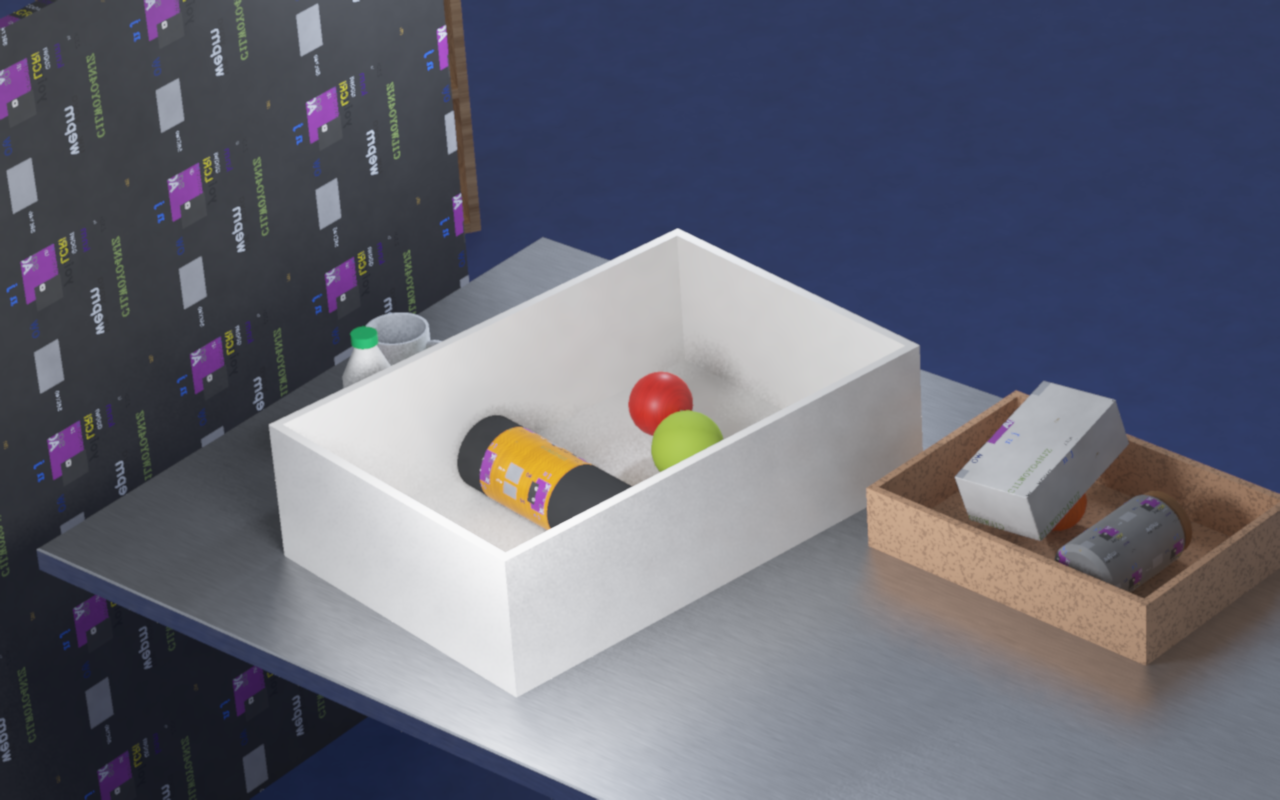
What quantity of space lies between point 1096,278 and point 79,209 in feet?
6.772

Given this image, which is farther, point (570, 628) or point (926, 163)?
point (926, 163)

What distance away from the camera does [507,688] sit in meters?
4.617

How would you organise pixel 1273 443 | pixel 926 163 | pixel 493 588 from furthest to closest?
pixel 926 163
pixel 1273 443
pixel 493 588

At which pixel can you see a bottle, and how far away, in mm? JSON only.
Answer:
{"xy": [531, 473], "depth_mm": 4841}

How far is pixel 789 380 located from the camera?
5044 millimetres

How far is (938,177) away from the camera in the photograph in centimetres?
691.4

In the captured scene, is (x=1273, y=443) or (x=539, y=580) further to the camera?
(x=1273, y=443)

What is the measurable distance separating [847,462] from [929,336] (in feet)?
5.472

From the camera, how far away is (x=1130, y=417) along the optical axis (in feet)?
20.521

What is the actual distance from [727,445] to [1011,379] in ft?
5.683

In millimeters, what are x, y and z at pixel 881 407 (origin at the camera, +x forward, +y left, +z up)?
(4845, -266, -8)

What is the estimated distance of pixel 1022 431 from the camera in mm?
4767

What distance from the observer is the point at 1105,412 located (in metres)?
4.751

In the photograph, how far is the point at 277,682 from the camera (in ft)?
18.235

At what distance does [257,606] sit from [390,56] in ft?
2.883

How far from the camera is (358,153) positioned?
538.1 centimetres

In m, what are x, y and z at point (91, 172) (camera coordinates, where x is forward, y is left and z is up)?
(5.024, 0.627, 0.260)
